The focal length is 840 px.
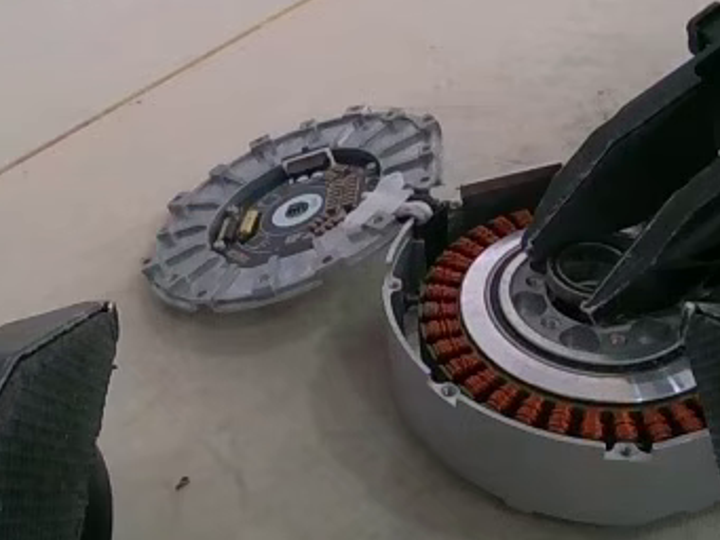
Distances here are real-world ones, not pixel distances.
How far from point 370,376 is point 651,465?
0.07 meters

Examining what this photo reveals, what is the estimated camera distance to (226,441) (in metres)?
0.18

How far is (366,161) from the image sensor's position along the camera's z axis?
0.782 feet

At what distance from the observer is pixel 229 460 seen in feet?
0.58

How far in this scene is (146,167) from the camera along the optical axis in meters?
0.28

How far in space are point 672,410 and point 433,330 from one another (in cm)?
5.0

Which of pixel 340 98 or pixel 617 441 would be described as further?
pixel 340 98

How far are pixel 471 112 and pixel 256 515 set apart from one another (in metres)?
0.17

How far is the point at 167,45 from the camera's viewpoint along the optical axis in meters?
0.35

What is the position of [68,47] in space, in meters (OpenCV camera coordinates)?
(-0.128, -0.098, 0.357)

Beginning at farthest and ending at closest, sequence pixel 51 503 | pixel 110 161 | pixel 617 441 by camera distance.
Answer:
1. pixel 110 161
2. pixel 617 441
3. pixel 51 503

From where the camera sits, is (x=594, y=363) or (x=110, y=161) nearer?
(x=594, y=363)

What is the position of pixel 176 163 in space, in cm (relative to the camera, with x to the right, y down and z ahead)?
(-6.1, -3.5, 27.5)

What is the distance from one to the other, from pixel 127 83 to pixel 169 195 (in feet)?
0.29

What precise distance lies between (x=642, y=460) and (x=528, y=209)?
8.2 cm

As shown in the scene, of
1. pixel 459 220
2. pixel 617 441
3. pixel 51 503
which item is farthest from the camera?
pixel 459 220

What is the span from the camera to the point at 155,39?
0.36 meters

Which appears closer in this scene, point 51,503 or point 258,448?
point 51,503

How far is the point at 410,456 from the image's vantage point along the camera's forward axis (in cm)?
17.6

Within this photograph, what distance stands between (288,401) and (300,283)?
0.094ft

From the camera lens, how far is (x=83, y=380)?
8.9cm

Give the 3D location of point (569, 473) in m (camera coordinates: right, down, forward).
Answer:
(0.038, 0.037, 0.151)

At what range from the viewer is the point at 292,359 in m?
0.20
